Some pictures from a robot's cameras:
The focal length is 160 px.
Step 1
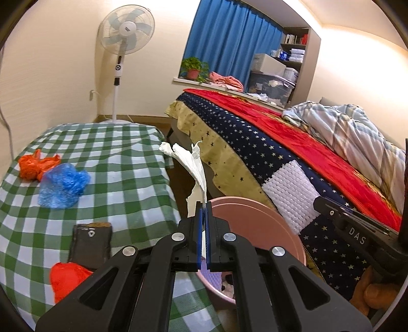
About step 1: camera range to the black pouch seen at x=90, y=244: 155 mm
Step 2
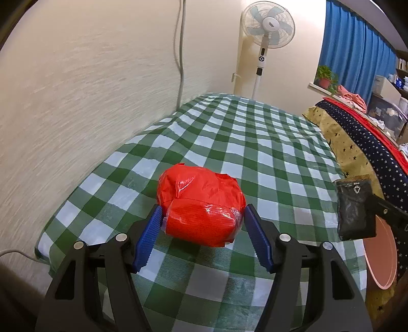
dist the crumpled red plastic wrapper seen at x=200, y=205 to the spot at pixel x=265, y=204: 130 mm
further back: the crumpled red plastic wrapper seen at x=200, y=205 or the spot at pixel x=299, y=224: the spot at pixel x=299, y=224
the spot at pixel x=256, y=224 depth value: 89 mm
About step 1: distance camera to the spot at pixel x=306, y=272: 47 mm
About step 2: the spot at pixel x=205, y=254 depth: 133 mm
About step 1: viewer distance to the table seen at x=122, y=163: 322 mm
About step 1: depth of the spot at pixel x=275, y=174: 208 mm
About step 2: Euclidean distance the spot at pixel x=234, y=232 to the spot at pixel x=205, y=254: 51 mm
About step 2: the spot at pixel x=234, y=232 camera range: 104 mm
